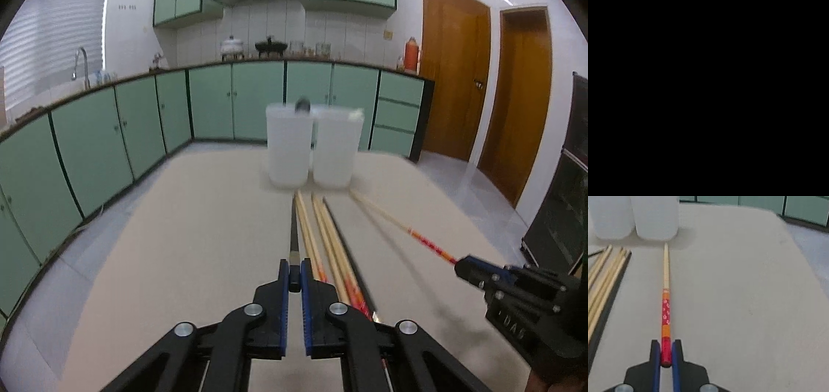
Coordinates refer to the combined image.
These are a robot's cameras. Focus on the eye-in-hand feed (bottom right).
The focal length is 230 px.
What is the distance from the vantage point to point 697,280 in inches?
10.59

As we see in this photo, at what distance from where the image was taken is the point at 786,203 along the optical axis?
5.218ft

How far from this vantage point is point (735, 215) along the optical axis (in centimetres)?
42.8

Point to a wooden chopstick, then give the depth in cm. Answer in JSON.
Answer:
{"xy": [665, 287], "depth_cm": 20.5}

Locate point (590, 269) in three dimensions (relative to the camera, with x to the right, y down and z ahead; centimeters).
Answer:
(-16.0, -3.5, 27.7)

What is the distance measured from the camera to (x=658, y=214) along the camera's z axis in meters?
0.310

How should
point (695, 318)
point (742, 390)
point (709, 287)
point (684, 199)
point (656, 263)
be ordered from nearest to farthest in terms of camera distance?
point (742, 390), point (695, 318), point (709, 287), point (656, 263), point (684, 199)

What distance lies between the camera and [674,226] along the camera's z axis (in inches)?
13.26

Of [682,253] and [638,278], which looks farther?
[682,253]

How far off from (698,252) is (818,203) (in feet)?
5.254

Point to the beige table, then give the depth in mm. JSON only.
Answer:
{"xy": [737, 309], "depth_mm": 236}

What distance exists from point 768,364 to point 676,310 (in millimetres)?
106

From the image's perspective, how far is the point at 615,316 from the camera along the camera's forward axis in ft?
0.711

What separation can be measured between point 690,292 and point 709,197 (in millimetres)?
1690

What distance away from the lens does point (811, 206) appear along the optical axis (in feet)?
5.024

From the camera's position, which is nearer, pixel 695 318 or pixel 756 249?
pixel 695 318

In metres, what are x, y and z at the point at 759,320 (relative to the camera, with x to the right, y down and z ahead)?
(0.052, 0.027, 0.225)

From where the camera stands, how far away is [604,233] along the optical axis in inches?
13.10

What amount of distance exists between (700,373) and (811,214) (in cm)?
182.0
